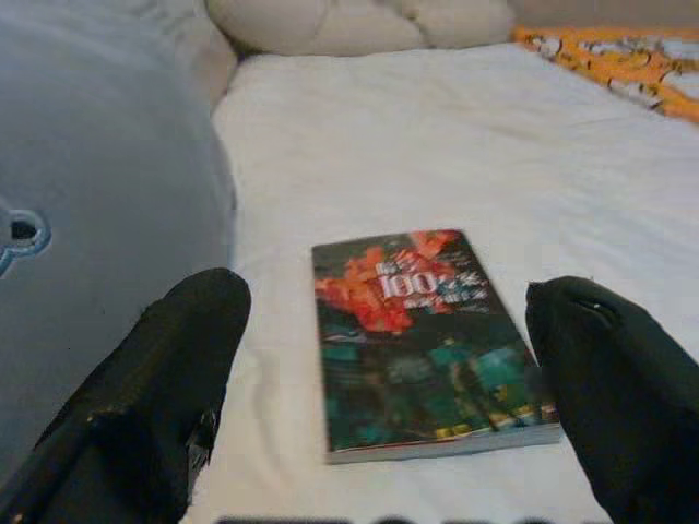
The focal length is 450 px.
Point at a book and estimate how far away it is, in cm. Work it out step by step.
Pixel: (421, 340)
Edges: (322, 352), (520, 335)
Apparent size = sqrt((520 - 322)^2 + (352 - 335)^2) = 199 px
Real size ≈ 14.1 cm
Depth = focal length * real size / apparent size = 450 * 14.1 / 199 = 31.9 cm
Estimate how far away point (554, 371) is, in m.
0.089
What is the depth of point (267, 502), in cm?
24.4
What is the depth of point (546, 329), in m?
0.094
